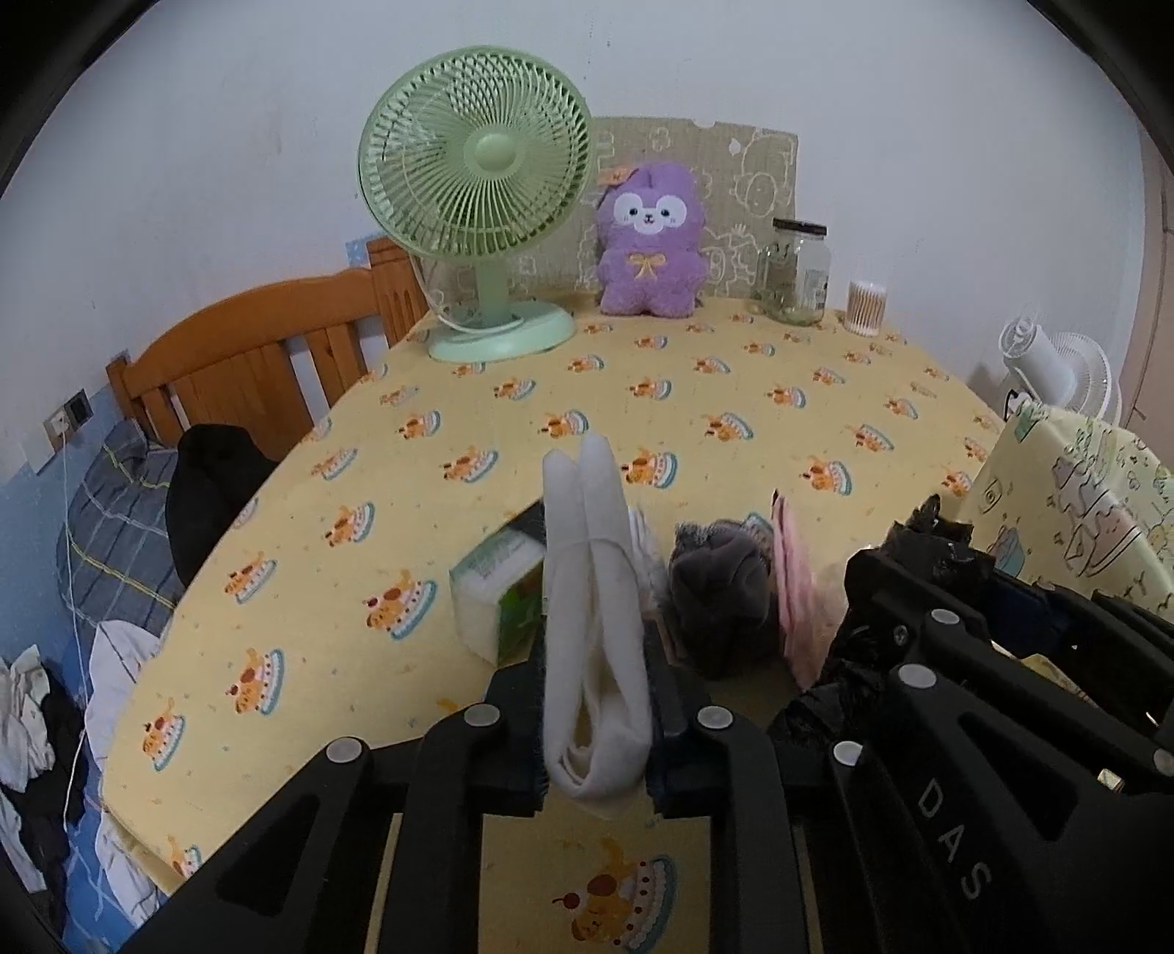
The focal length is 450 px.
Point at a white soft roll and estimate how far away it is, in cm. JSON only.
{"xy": [596, 710], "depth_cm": 7.5}
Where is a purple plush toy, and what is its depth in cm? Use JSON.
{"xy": [650, 220], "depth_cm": 46.7}
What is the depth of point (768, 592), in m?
0.156
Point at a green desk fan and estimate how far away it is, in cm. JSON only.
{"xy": [475, 153], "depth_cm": 26.9}
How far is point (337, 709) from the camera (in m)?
0.160
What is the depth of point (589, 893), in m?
0.108
